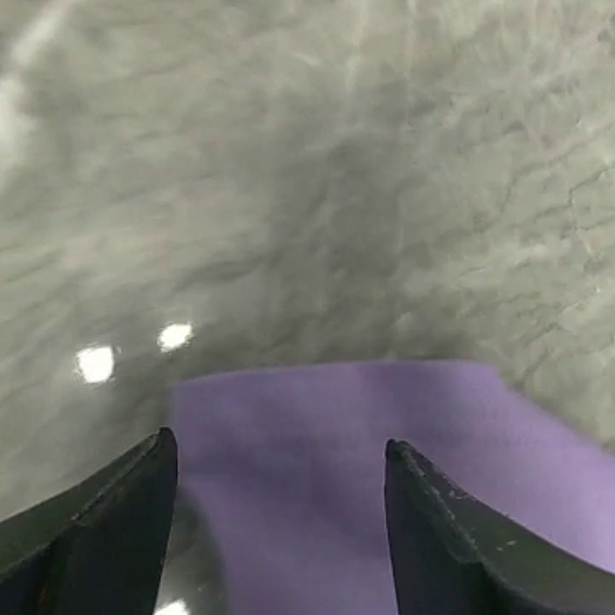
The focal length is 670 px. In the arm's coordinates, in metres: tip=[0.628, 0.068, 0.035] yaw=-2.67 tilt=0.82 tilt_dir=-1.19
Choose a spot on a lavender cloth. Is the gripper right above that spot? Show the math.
Lavender cloth: pixel (282, 445)
Where the gripper would land: (276, 443)
Offset right in the picture ≈ 0.002 m
Offset up in the picture ≈ -0.001 m
Picture right, in the arm's axes = (cos(yaw), sin(yaw)) = (cos(-2.67), sin(-2.67)) = (-0.891, -0.454)
Picture up, in the arm's axes = (-sin(yaw), cos(yaw)) = (0.454, -0.891)
Move = offset right × picture right + offset up × picture up = 0.002 × (-0.891, -0.454) + (-0.001) × (0.454, -0.891) = (-0.002, 0.000) m
New position = tip + move = (0.628, 0.068) + (-0.002, 0.000) = (0.626, 0.068) m
Length of the move = √((-0.002)² + 0.000²) = 0.002 m
Lined up (within 0.02 m)? 0.002 < 0.02, so yes
